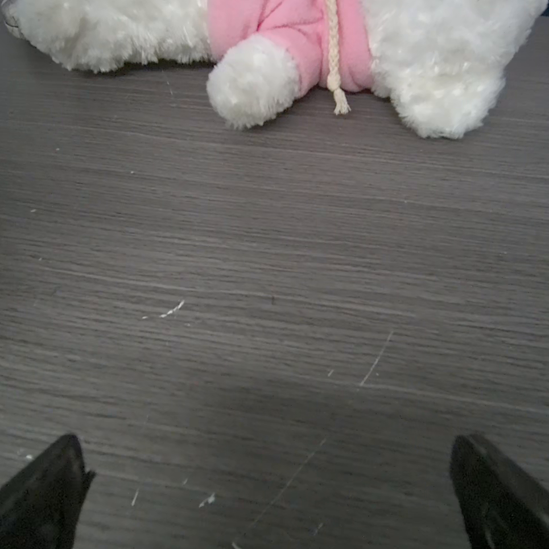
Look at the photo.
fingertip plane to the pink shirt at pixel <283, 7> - 18.6 centimetres.
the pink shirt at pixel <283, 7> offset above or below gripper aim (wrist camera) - 9.8 centimetres up.
